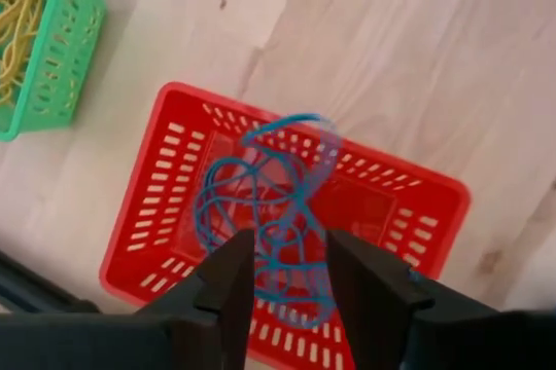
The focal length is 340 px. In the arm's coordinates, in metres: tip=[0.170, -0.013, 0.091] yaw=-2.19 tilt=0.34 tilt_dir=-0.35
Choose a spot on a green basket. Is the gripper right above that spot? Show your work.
Green basket: pixel (72, 20)
Going straight down, the gripper lands at: (289, 215)
Error right in the picture ≈ -0.127 m
Error up in the picture ≈ 0.117 m
Picture right, in the arm's axes = (cos(yaw), sin(yaw)) = (cos(-2.19), sin(-2.19)) = (-0.580, -0.814)
Picture up, in the arm's axes = (-sin(yaw), cos(yaw)) = (0.814, -0.580)
Move = error right × picture right + error up × picture up = -0.127 × (-0.580, -0.814) + 0.117 × (0.814, -0.580) = (0.169, 0.036) m
New position = tip + move = (0.170, -0.013) + (0.169, 0.036) = (0.339, 0.023) m
Distance to move = √(0.169² + 0.036²) = 0.173 m
Lined up (within 0.02 m)? 0.173 ≥ 0.02, so no
